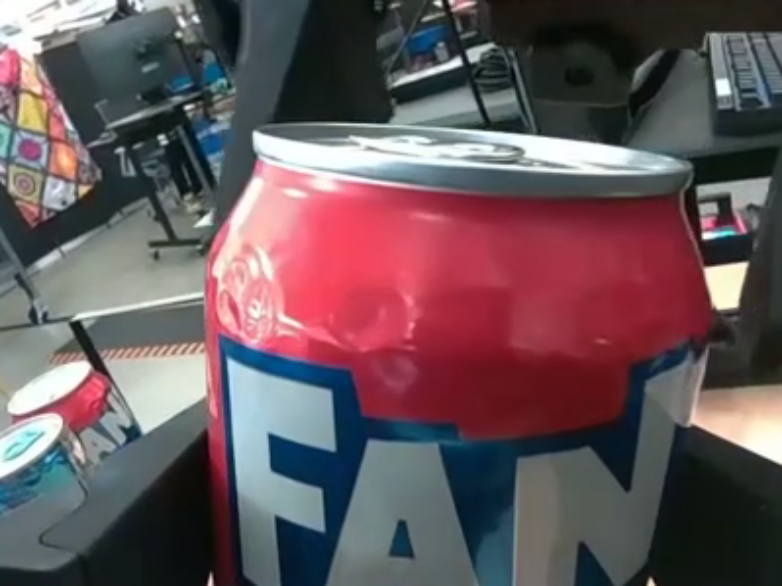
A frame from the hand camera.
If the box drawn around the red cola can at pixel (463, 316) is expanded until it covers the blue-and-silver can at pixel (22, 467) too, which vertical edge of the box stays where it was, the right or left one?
right
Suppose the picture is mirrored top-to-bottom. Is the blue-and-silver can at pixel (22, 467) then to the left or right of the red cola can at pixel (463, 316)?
left
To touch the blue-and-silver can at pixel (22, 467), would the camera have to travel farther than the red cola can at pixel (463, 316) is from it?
yes
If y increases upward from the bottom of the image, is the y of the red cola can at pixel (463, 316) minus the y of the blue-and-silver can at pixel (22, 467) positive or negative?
positive
